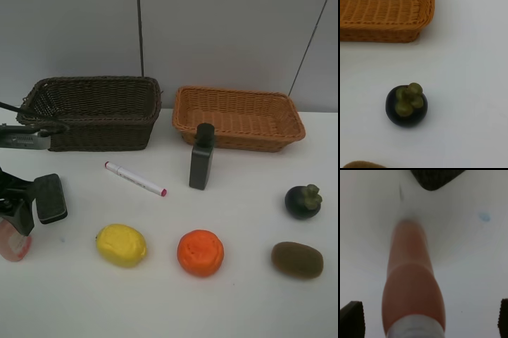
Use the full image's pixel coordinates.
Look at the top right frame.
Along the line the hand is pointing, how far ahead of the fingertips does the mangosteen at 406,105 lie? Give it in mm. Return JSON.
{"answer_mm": 251}
